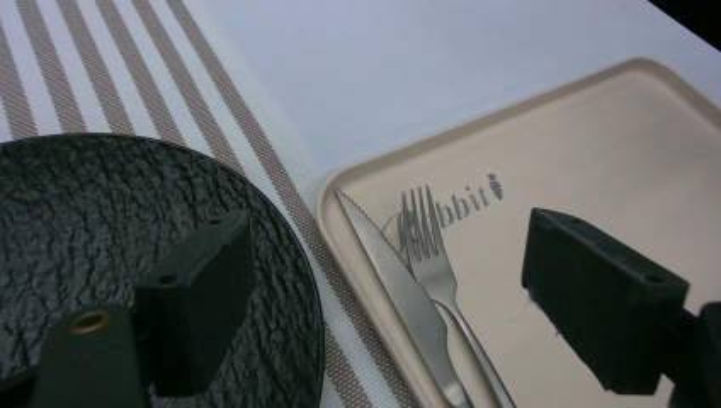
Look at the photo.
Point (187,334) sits 0.066 meters from the camera.
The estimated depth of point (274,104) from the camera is 0.253 meters.
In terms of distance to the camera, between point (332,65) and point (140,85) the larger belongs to point (332,65).
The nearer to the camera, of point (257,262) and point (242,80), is point (257,262).
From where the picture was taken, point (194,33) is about 0.273 meters away.
